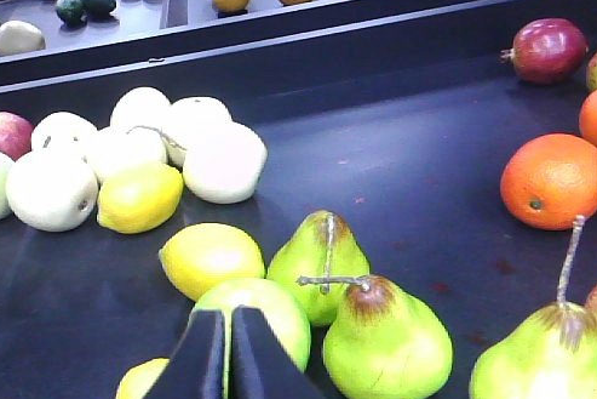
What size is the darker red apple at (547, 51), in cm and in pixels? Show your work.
Actual span ≈ 7.7 cm
Edge pixels: (523, 27), (570, 74)
Span in the image = √((570 − 523)² + (74 − 27)²) = 66 px
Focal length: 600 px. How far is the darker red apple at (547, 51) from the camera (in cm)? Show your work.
Distance from the camera = focal length × actual span ÷ span in the image = 600 × 7.7 ÷ 66 = 70.0 cm
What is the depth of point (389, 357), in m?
0.35
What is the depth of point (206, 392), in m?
0.09
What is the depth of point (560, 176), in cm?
46.8
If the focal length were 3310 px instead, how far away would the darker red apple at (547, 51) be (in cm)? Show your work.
Distance from the camera = focal length × actual span ÷ span in the image = 3310 × 7.7 ÷ 66 = 386.2 cm
